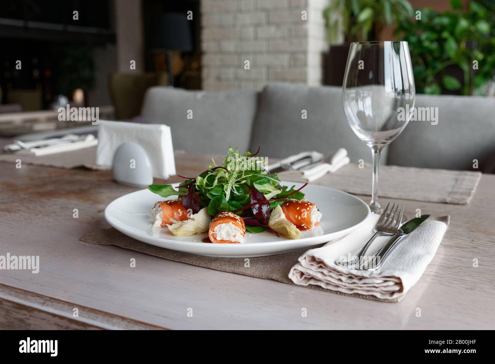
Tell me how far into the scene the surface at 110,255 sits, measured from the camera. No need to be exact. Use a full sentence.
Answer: The z-distance from the camera to the surface at 110,255 is 86 cm.
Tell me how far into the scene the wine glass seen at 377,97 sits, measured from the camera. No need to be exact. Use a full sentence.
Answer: The z-distance from the camera to the wine glass seen at 377,97 is 92 cm.
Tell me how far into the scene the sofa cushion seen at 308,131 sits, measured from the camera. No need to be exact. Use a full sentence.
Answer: The z-distance from the camera to the sofa cushion seen at 308,131 is 225 cm.
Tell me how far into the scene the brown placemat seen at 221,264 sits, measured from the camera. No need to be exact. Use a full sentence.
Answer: The z-distance from the camera to the brown placemat seen at 221,264 is 82 cm.
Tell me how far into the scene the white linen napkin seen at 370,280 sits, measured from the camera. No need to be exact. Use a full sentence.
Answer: The z-distance from the camera to the white linen napkin seen at 370,280 is 75 cm.
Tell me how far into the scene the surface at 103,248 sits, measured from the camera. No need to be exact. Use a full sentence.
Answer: The z-distance from the camera to the surface at 103,248 is 88 cm.
